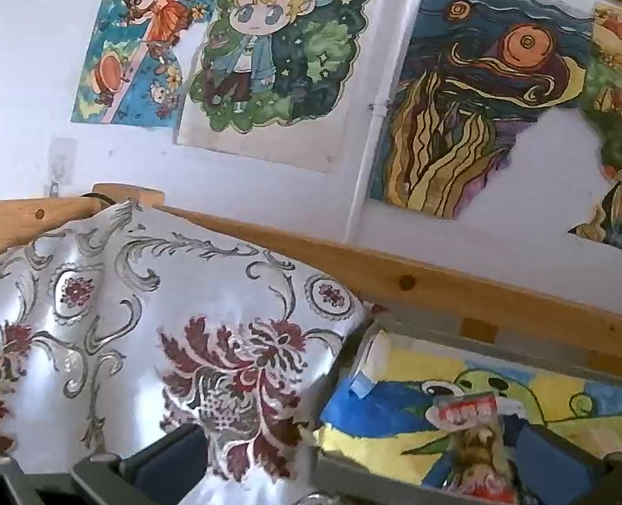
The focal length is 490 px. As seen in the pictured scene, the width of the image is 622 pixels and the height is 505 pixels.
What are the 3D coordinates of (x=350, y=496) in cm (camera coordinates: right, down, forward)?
(3.0, 20.6, 37.3)

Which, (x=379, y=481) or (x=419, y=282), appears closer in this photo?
(x=379, y=481)

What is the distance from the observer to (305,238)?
0.640m

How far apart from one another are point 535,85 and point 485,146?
4.70 inches

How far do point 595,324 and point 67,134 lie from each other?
3.010 ft

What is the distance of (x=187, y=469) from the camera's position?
11.7cm

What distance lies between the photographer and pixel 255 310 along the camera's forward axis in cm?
48.2

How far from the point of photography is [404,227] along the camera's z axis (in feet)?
2.202

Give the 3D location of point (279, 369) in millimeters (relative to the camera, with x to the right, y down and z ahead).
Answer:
(-30, 108, 440)

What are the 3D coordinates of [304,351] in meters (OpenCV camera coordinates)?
(-0.007, 0.097, 0.469)

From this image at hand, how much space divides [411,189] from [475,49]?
0.229 metres

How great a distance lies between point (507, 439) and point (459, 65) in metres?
0.499

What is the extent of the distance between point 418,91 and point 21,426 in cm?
61.7

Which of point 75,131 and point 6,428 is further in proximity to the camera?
point 75,131

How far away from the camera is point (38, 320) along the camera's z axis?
377 millimetres

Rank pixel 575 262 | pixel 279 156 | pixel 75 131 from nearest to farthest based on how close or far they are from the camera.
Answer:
1. pixel 575 262
2. pixel 279 156
3. pixel 75 131

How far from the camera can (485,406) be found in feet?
1.447

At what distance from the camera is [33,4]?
81.5cm

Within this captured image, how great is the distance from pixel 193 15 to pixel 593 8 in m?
0.628

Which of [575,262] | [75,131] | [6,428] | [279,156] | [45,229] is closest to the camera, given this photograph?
[6,428]

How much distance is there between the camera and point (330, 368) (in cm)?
47.6

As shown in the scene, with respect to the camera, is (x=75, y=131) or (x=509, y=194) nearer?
(x=509, y=194)

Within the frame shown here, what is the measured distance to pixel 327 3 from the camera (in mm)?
670
